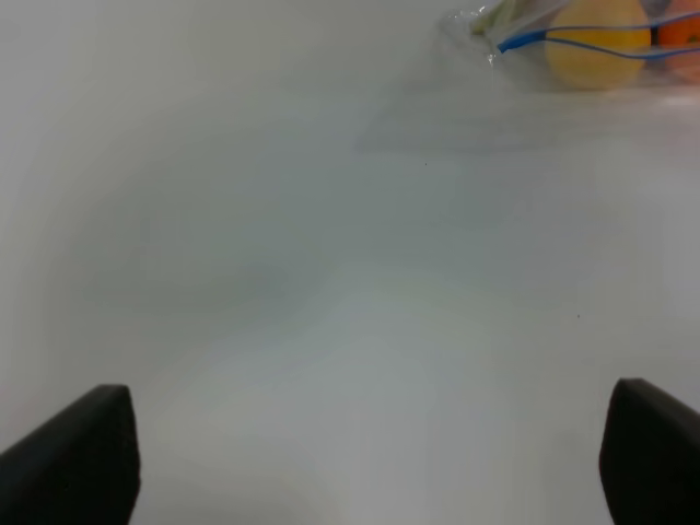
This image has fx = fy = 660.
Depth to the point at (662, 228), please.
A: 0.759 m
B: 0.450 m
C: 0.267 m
B: 0.450 m
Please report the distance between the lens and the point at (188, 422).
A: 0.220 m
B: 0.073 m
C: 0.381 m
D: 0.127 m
C: 0.381 m
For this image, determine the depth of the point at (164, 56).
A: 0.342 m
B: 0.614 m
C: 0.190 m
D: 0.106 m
B: 0.614 m
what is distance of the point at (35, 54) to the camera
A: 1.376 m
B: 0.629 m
B: 0.629 m
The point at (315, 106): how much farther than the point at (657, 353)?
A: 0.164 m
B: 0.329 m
A: 0.164 m
